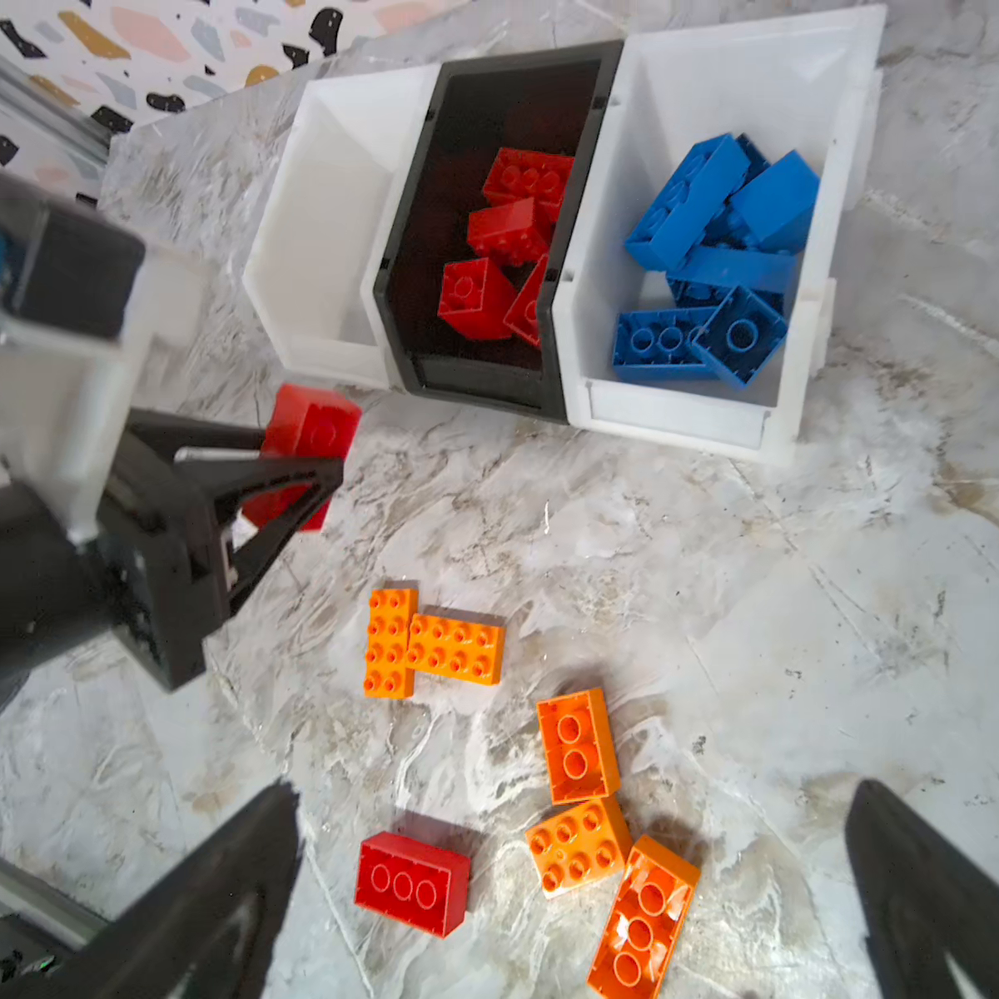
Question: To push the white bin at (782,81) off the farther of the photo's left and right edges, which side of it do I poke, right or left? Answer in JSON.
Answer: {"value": "right"}

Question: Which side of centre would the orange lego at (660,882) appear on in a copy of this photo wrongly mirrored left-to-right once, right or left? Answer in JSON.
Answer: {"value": "left"}

